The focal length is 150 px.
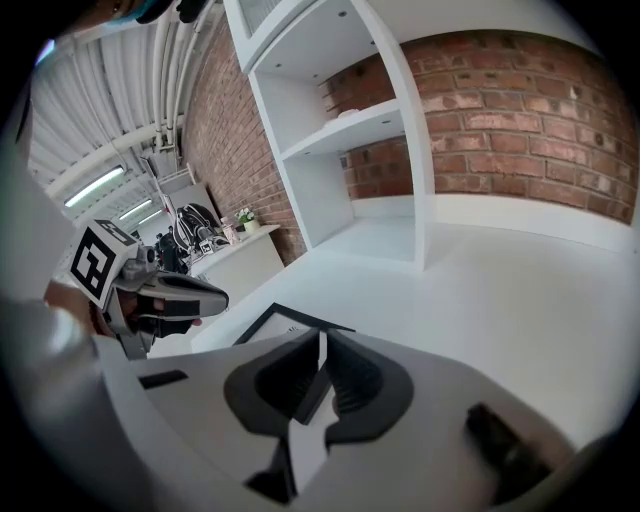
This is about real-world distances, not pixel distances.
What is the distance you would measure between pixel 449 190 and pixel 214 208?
2.700 metres

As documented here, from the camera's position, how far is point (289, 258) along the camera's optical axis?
1.225m

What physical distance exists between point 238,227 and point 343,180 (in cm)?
127.2

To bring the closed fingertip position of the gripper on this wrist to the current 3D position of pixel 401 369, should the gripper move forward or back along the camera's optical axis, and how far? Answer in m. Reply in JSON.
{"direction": "back", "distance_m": 0.058}

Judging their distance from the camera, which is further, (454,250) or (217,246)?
(217,246)

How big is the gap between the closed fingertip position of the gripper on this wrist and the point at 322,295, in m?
0.154

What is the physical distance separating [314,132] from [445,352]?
0.528 metres

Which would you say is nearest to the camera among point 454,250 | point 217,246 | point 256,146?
point 454,250

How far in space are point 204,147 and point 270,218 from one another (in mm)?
1363

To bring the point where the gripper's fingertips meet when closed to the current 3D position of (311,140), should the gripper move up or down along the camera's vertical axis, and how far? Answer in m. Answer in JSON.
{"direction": "up", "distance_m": 0.256}

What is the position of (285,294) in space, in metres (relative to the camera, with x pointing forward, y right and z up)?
(0.288, -0.075, -0.081)

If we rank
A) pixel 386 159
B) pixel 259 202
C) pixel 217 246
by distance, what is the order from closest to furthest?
pixel 386 159
pixel 217 246
pixel 259 202

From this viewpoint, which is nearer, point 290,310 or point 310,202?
point 290,310

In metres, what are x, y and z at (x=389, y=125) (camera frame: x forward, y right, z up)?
(0.205, 0.115, 0.224)

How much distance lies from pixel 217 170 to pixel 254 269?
1255 mm

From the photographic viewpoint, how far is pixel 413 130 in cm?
13.8

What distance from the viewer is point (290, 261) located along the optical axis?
49.12 inches

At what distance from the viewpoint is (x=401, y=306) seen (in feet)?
0.627

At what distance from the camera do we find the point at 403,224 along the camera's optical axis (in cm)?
37.7

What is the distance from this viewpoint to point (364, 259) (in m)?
0.305

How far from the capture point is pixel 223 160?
111.1cm

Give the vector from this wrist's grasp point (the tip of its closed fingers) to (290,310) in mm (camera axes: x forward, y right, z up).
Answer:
(127, -47, -40)

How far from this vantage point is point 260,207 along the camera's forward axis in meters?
1.099

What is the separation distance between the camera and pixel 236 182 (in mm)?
1151

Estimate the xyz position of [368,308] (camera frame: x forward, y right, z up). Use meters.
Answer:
(0.207, 0.065, -0.080)

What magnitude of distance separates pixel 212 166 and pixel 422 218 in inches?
79.50

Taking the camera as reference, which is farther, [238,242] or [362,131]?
[238,242]
